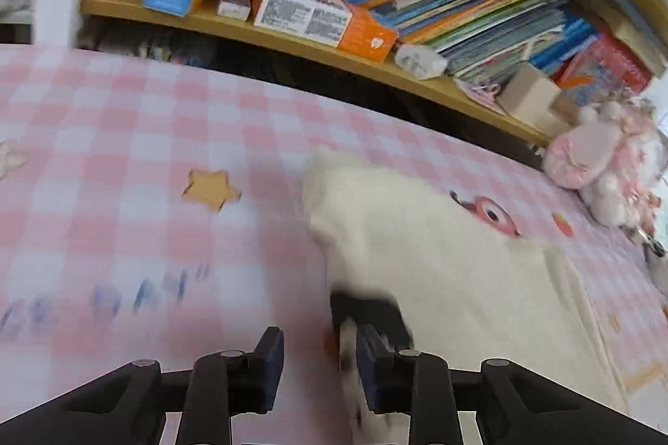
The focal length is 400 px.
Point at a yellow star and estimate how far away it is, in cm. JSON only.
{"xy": [210, 189], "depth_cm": 23.2}
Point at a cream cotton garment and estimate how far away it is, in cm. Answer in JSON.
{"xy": [476, 294], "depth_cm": 23.4}
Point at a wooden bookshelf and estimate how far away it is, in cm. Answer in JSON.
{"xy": [129, 6], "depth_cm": 27.8}
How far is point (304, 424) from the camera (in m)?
0.16
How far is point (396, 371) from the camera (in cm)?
10.1
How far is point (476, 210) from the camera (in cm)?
34.5
